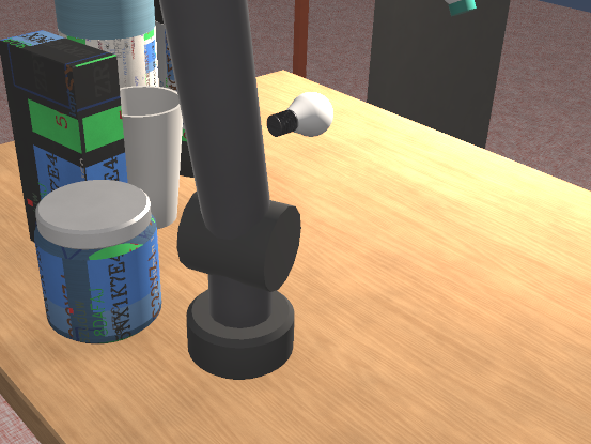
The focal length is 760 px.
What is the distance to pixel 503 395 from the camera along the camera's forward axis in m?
0.52

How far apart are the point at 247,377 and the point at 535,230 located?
339mm

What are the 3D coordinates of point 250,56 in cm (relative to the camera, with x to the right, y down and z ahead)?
(-2.4, -8.9, 40.9)

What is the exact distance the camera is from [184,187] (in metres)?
0.77

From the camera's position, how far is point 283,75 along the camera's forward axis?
1.07 metres

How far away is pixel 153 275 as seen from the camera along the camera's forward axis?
0.55 meters

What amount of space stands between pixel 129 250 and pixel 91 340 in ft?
0.25

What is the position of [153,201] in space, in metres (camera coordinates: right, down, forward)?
(-0.126, -0.018, 0.676)

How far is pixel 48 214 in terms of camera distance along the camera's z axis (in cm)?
52.1

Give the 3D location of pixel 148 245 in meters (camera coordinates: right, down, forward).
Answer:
(-0.103, 0.016, 0.535)

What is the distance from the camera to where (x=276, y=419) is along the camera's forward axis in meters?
0.49

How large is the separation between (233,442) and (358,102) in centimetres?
60.5

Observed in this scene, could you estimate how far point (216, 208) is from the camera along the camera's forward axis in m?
0.46

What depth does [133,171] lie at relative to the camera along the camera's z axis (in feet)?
2.15

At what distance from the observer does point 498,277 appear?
644mm
